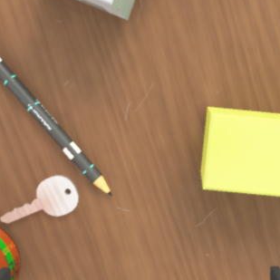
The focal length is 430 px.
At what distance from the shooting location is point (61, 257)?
272 millimetres

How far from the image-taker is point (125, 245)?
266mm

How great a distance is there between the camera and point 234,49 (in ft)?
0.796

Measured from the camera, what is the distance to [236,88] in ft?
0.805

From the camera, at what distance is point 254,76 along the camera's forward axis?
243 millimetres

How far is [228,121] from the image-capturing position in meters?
0.204

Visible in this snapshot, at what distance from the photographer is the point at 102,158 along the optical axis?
0.260 meters

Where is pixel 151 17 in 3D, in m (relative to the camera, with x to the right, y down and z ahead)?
(0.007, -0.068, 0.246)

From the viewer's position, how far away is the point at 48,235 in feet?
0.887

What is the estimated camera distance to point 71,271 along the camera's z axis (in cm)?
27.2
